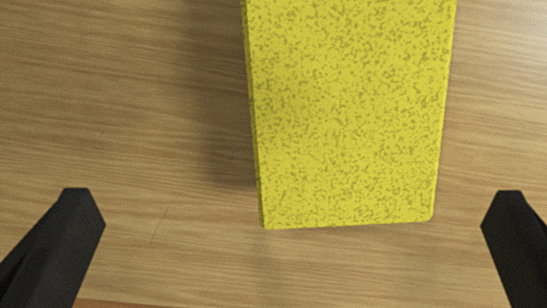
How far is the sponge at [347, 75] beyond where the jaws currently end, along the gripper axis? Reply in plain English.
Answer: 5.4 centimeters forward.
Figure out the distance from the fingertips to the spot at pixel [449, 299]. Reply in plain English.
Answer: It's 16.9 centimeters.
Give the horizontal offset in the image from the fingertips to the sponge at [347, 75]. Reply in plain English.
Answer: Close to 1.7 centimeters to the right.
